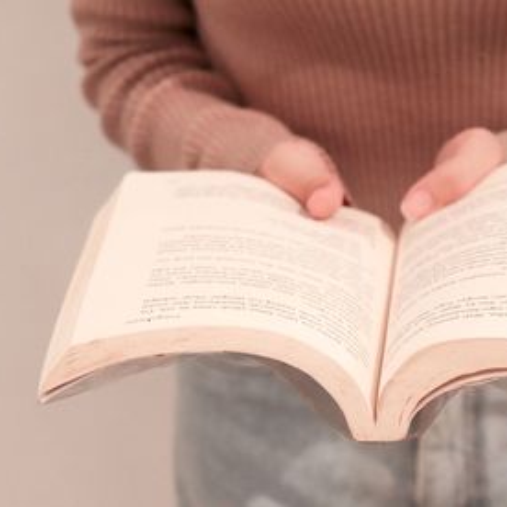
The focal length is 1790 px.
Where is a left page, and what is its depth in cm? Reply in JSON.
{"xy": [237, 267], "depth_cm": 70.5}
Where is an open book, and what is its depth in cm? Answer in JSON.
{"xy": [403, 291], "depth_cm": 72.3}
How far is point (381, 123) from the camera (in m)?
0.87
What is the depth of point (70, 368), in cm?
67.6
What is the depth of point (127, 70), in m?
0.90
